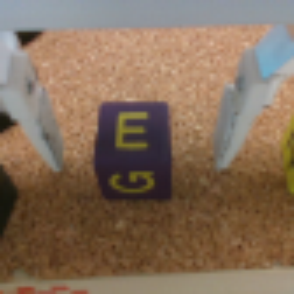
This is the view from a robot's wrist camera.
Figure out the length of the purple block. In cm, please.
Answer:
4.6
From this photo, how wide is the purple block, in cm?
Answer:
3.2
